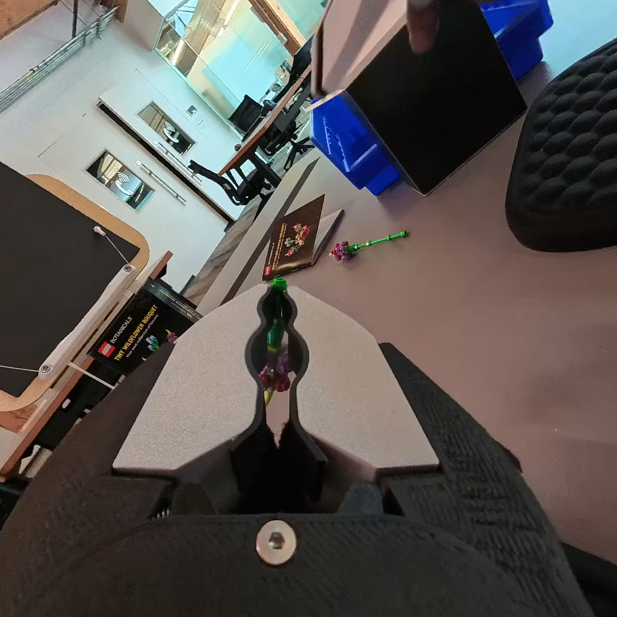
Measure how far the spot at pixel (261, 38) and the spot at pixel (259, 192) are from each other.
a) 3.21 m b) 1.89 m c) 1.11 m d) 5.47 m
a) 3.21 m

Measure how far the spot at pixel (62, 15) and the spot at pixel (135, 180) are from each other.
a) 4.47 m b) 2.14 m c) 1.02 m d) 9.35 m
b) 2.14 m

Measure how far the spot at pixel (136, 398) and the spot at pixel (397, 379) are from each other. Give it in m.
0.06 m

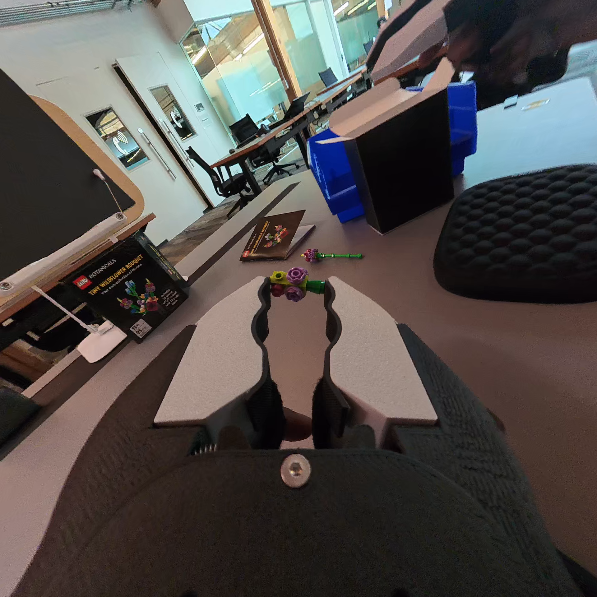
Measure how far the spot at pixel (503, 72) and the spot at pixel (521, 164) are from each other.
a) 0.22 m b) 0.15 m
b) 0.15 m

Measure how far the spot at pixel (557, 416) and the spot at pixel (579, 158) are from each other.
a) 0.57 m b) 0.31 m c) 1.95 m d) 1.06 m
b) 0.31 m

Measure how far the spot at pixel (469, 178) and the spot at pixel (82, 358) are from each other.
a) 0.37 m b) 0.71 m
b) 0.71 m

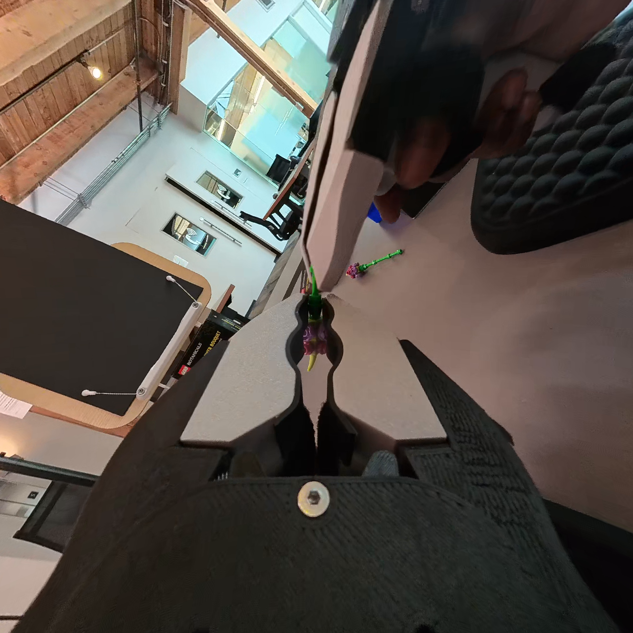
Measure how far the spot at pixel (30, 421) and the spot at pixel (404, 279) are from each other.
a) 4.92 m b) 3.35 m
a) 4.92 m

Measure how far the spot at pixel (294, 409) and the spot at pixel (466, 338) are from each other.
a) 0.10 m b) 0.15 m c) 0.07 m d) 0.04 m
b) 0.15 m

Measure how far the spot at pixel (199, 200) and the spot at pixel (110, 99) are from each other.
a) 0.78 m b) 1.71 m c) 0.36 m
b) 1.71 m

